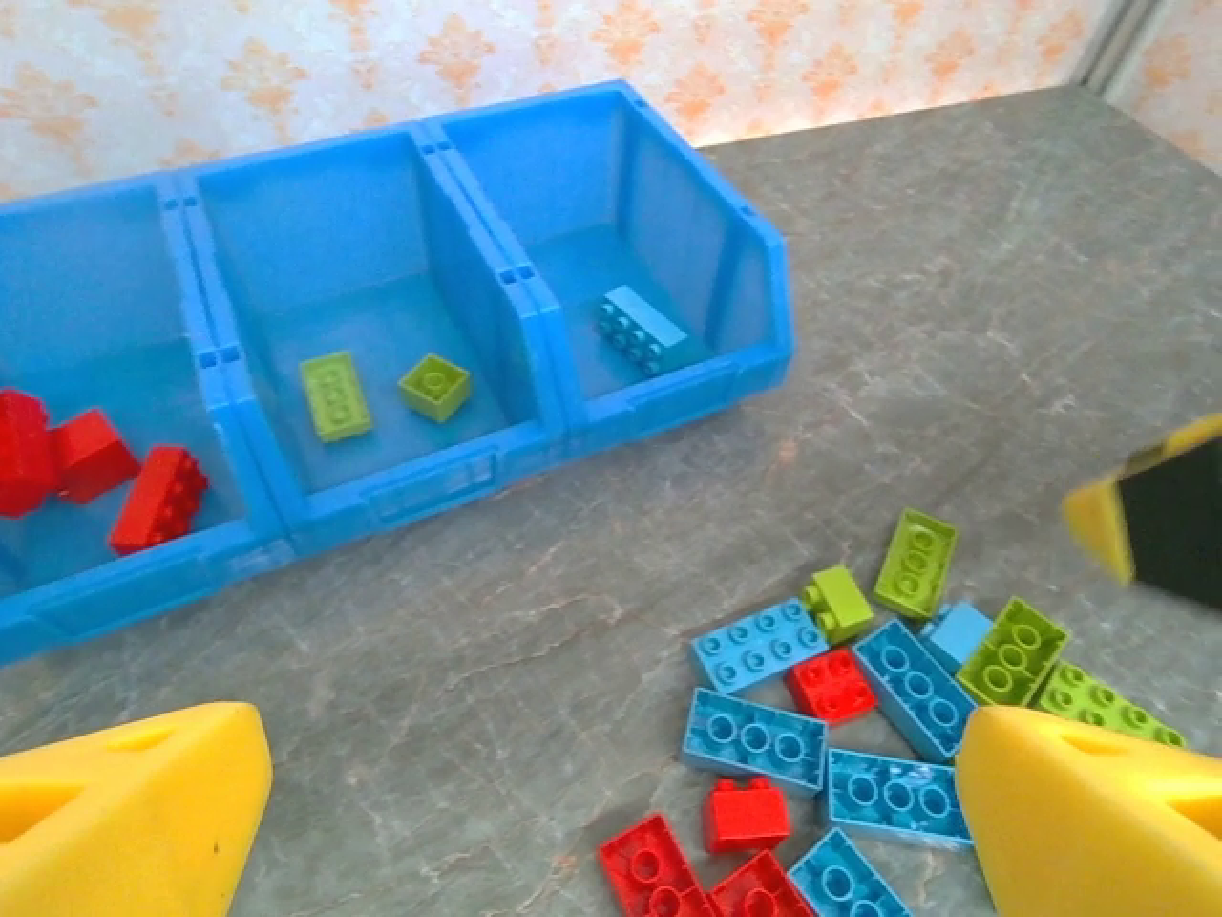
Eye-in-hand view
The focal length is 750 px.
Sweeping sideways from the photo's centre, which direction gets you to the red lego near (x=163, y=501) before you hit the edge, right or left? left
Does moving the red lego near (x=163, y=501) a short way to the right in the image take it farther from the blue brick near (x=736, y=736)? no
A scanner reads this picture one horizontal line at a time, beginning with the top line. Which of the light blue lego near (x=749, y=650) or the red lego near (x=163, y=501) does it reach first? the red lego
